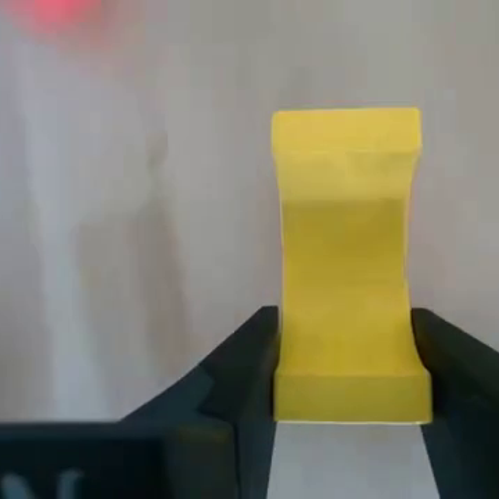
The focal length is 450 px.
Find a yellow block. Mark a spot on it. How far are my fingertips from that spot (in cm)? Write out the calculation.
Where the fingertips would meet: at (342, 327), depth ~ 10.9 cm
Yellow block: at (351, 373), depth ~ 8.0 cm
Forward = object depth - fingertip depth = 8.0 - 10.9 = -2.9 cm
Right of the fingertips ~ -0.1 cm
Down from the fingertips ~ 0.3 cm
Total distance = sqrt(forward**2 + right**2 + down**2) = sqrt((-2.9)**2 + (-0.1)**2 + 0.3**2) = 2.9 cm
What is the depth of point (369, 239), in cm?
9.5
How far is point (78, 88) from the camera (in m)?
0.141
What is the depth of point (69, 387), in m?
0.135
